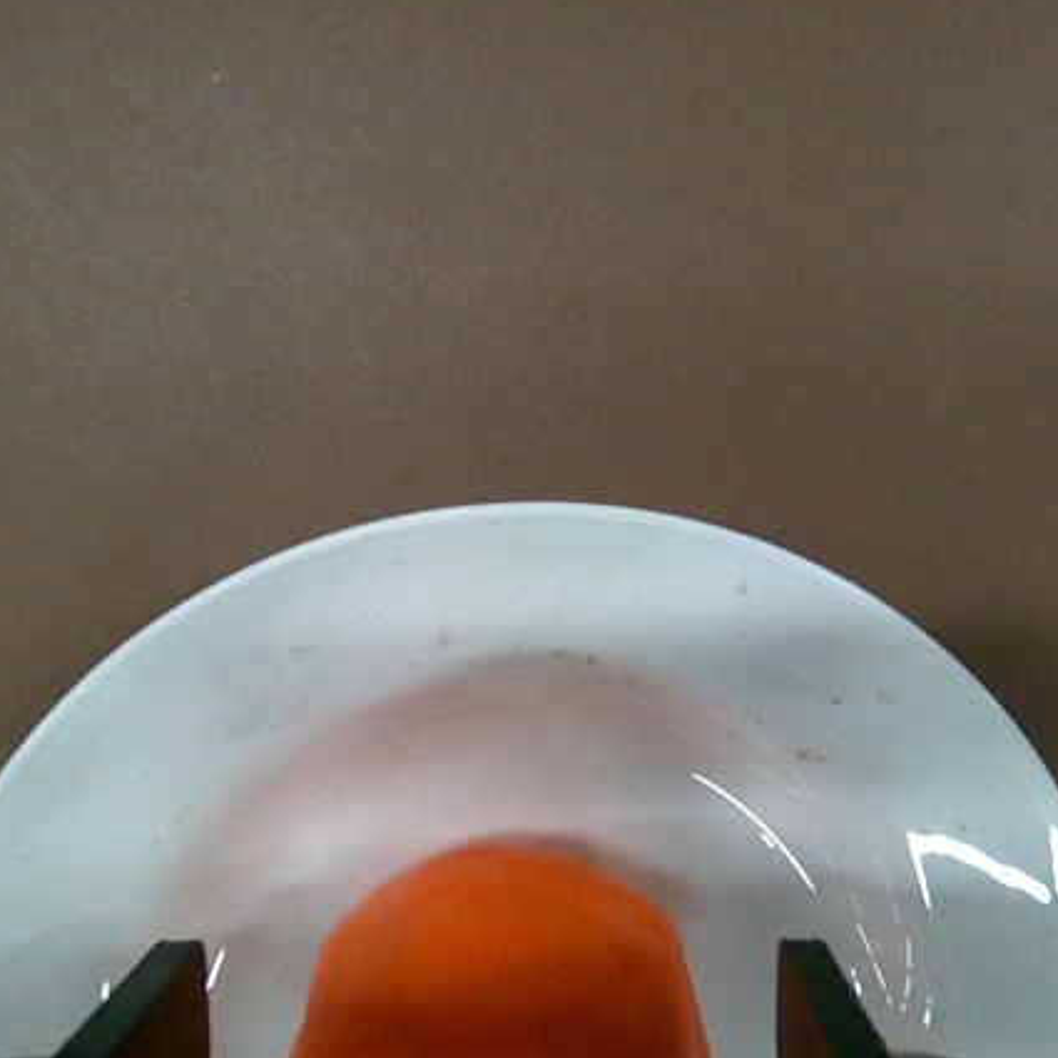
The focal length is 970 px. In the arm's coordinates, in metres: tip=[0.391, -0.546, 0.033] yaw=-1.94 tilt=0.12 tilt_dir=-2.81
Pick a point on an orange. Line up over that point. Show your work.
Orange: pixel (501, 1014)
Going straight down, the gripper lands at: (495, 960)
Error right in the picture: about 0.001 m
Error up in the picture: about -0.004 m
Picture right, in the arm's axes = (cos(yaw), sin(yaw)) = (cos(-1.94), sin(-1.94)) = (-0.361, -0.933)
Picture up, in the arm's axes = (-sin(yaw), cos(yaw)) = (0.933, -0.361)
Move = error right * picture right + error up * picture up = 0.001 * (-0.361, -0.933) + (-0.004) * (0.933, -0.361) = (-0.004, 0.001) m
Goal = tip + move = (0.391, -0.546) + (-0.004, 0.001) = (0.387, -0.545) m
Distance to move = sqrt((-0.004)^2 + 0.001^2) = 0.004 m
Lined up before moving (within 0.02 m)? 0.004 < 0.02, so yes
